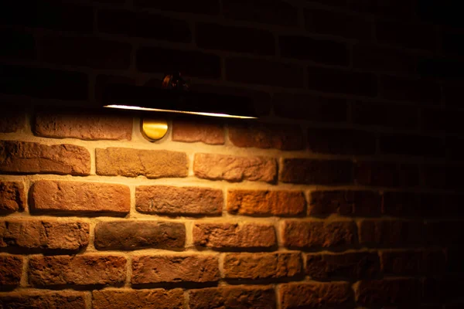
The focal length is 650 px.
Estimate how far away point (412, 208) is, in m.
1.60
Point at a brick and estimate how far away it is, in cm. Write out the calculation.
Position in the image: (80, 197)
Opposite edges: (29, 195), (130, 199)
Size in the image = √((130 − 29)² + (199 − 195)²) = 101 px
Physical size ≈ 20.5 cm
Distance = focal length × physical size ÷ size in the image = 650 × 20.5 ÷ 101 = 131.9 cm
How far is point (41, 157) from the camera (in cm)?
132.0
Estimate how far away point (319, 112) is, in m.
1.55
